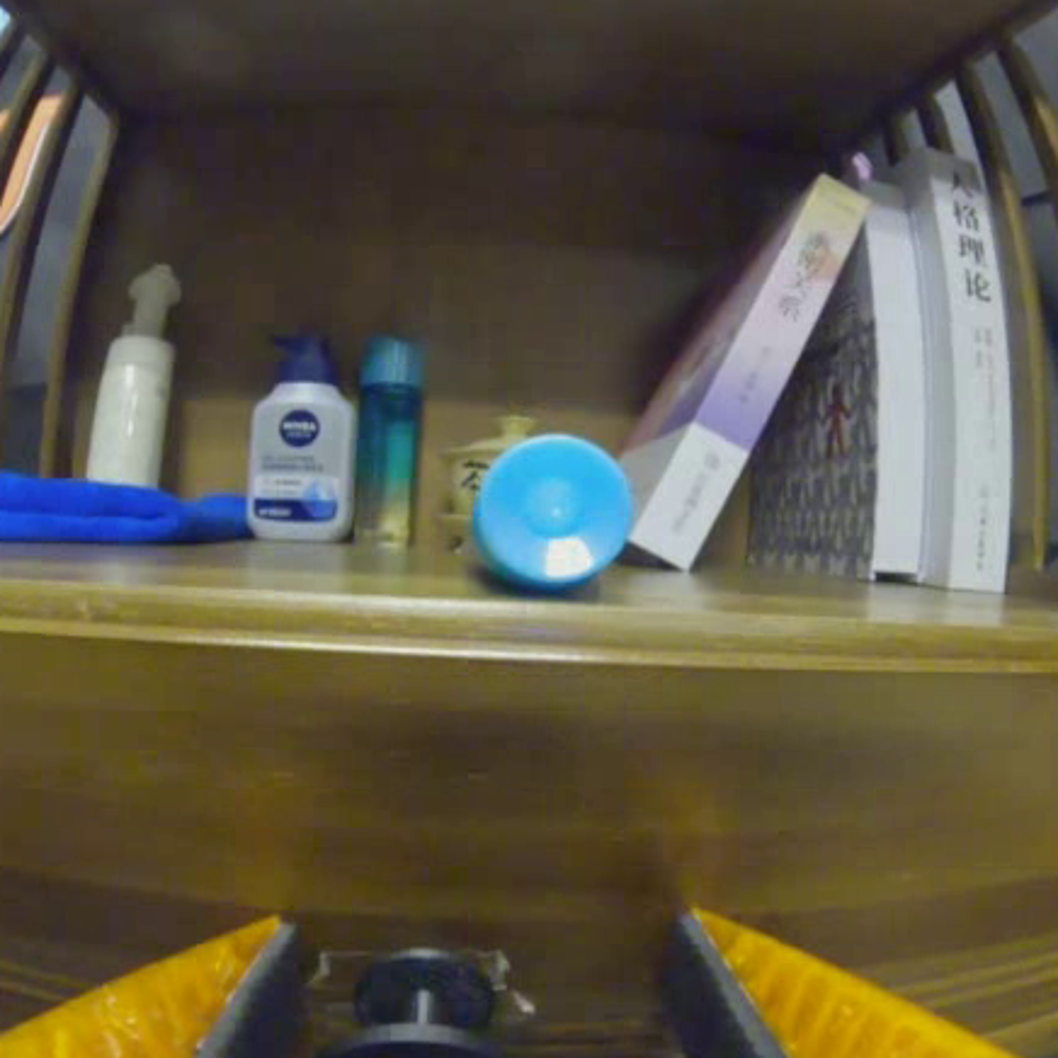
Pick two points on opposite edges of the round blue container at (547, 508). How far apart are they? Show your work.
Physical span: about 3.2 cm
Opposite edges: (471, 514), (632, 514)
Span in pixels = 632 - 471 = 161 px
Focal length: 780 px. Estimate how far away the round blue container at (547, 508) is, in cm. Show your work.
Distance = focal length * physical span / span in pixels = 780 * 3.2 / 161 = 15.5 cm
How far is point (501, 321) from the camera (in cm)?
46.2
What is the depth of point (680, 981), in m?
0.131
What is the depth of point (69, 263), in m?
0.414
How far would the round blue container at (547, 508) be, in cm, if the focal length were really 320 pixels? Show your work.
Distance = focal length * physical span / span in pixels = 320 * 3.2 / 161 = 6.4 cm
